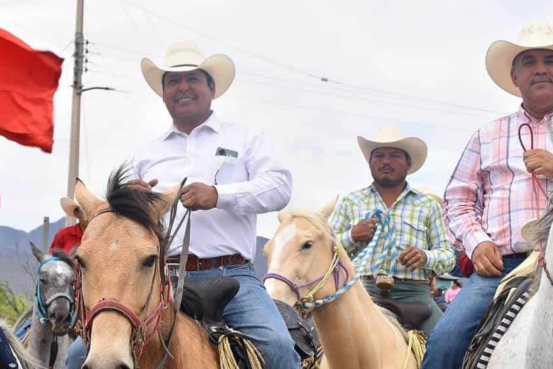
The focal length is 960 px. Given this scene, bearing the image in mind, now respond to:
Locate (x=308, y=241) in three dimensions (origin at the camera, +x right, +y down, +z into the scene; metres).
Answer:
(0.24, 0.41, 6.94)

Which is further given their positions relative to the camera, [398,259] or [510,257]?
[398,259]

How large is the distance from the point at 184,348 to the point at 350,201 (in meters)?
4.96

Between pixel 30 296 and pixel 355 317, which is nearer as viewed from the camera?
pixel 355 317

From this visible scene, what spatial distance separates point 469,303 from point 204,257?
1.54 m

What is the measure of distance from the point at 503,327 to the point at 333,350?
7.19 feet

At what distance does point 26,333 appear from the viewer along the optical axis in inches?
371

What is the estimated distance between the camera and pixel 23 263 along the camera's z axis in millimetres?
22073

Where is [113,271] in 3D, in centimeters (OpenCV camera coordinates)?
(-69, 37, 408)

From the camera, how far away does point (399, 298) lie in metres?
8.97

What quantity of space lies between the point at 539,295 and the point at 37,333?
19.7ft

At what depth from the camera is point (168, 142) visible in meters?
5.94

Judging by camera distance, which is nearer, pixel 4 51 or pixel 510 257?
pixel 510 257

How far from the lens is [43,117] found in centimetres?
1007

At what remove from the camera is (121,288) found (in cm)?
406

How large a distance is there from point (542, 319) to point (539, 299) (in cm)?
10

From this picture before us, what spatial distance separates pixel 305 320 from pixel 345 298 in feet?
4.54

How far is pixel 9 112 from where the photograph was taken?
1010 cm

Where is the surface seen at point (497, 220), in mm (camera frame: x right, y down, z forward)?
(1261, 203, 5397)

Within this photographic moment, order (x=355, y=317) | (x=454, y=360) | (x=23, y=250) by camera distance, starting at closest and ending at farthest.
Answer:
(x=454, y=360)
(x=355, y=317)
(x=23, y=250)

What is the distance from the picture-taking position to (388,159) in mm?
9536

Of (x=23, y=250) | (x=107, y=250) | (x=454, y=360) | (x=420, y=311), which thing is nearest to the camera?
(x=107, y=250)

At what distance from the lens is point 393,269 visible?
907 cm
